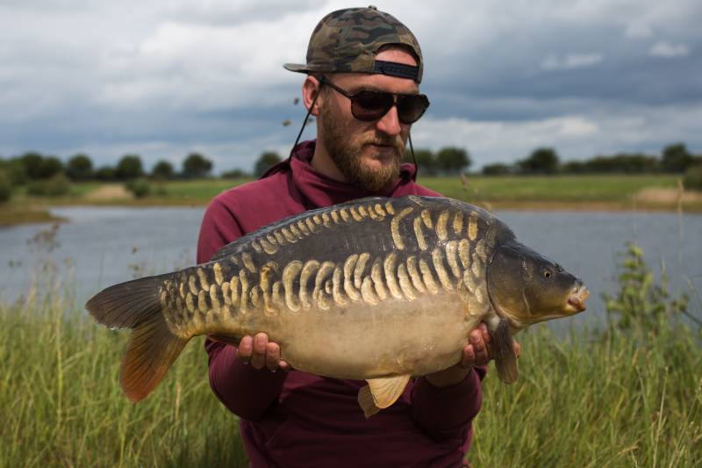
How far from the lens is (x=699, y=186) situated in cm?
2508

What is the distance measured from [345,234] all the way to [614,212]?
27245mm

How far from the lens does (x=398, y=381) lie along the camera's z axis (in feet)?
5.53

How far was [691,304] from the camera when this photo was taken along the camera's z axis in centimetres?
414

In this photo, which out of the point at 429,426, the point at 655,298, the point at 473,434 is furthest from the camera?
the point at 655,298

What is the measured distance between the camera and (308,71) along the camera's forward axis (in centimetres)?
235

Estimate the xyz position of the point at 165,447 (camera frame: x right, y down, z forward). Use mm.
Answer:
(-763, 877, 2828)

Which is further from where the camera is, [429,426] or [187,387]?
[187,387]

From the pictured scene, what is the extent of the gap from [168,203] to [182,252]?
36923 millimetres

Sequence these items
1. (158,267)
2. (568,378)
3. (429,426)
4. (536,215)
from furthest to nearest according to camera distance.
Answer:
1. (536,215)
2. (158,267)
3. (568,378)
4. (429,426)

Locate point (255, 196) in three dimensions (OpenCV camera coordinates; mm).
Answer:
(-317, -126, 2291)

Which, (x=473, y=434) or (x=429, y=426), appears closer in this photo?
(x=429, y=426)

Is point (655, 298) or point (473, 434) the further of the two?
point (655, 298)

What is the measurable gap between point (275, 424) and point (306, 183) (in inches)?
30.7

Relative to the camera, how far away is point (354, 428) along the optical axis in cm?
204

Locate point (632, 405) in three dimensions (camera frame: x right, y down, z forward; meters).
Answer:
(1.32, 0.80, 3.21)

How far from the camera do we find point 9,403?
3191 mm

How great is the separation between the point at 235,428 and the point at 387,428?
1.16 metres

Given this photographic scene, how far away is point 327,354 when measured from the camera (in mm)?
1640

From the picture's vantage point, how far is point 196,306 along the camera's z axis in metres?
1.67

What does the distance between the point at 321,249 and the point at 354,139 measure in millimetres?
671

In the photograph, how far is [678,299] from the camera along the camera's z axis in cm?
416

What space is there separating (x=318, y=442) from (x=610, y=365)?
1966mm
